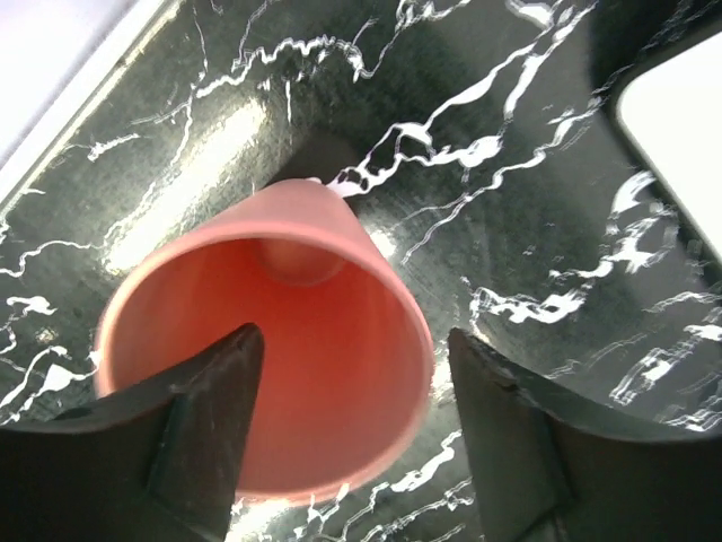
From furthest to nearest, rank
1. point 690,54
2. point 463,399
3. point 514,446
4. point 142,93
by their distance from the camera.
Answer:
point 142,93
point 690,54
point 463,399
point 514,446

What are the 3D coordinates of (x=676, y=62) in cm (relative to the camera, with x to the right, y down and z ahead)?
(13.0, -8.8, 18.1)

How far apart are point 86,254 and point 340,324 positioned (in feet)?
0.462

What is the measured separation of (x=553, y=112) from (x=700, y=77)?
0.189ft

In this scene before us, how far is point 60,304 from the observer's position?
238 mm

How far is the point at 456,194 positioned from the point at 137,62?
0.534ft

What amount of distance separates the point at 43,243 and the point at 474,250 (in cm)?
22.7

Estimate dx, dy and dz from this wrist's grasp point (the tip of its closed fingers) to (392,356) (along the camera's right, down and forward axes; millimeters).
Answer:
(12, 8, 1)

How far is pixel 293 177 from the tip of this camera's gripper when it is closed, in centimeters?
10.3

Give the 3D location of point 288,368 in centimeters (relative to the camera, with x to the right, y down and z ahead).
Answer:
(-3.0, 3.8, 18.0)

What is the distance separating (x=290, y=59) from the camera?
7.84 inches

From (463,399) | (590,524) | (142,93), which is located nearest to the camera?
(590,524)

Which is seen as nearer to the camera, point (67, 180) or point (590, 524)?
point (590, 524)

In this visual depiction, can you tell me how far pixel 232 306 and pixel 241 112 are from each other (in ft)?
0.300

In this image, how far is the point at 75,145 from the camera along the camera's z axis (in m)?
0.207

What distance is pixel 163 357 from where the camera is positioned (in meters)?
0.137

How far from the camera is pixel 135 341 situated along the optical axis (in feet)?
0.400

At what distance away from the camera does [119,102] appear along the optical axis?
20.1 centimetres

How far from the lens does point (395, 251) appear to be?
238 mm

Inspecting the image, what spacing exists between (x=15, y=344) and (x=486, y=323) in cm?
27.0

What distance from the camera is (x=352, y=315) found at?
0.665 feet

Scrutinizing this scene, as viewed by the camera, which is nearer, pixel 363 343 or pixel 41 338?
pixel 363 343

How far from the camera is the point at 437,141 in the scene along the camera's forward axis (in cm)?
21.7

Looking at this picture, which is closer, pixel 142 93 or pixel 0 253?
pixel 142 93

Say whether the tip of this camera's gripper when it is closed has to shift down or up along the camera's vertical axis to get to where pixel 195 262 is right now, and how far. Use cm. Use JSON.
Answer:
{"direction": "up", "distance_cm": 2.4}

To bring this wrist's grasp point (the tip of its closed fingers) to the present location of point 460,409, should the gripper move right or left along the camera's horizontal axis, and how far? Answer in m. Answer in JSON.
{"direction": "right", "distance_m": 0.031}

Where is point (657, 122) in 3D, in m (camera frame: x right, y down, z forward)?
(0.137, -0.071, 0.203)
